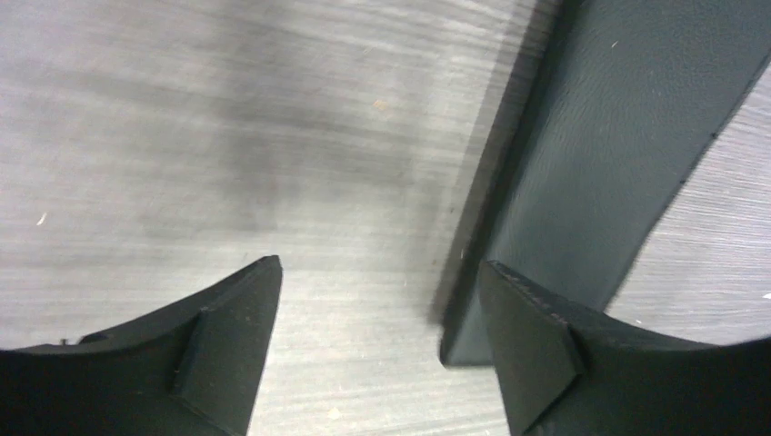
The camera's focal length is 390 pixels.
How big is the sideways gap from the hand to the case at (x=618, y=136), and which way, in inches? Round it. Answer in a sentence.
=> The off-center distance of the case at (x=618, y=136) from the gripper centerline is 5in right.
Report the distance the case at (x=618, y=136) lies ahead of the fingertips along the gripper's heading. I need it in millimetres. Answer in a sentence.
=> Depth-wise, along the approach, the case at (x=618, y=136) lies in front of the fingers by 69mm.
